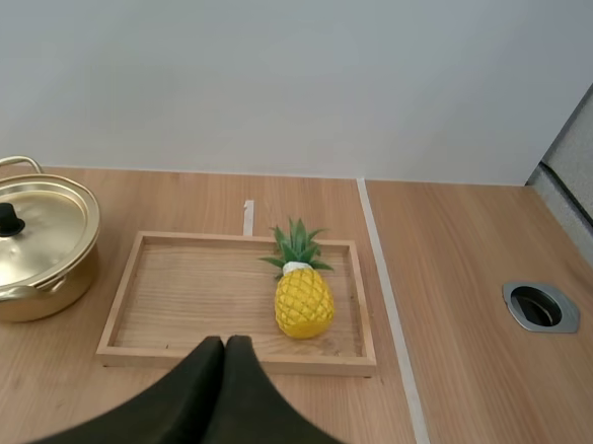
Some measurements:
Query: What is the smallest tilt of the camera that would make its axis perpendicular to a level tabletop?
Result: 46 deg
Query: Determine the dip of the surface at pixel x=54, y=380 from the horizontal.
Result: 0 deg
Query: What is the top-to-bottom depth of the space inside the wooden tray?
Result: 1.6 centimetres
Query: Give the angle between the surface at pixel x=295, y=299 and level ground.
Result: 25 deg
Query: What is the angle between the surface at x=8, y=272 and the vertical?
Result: 81 deg
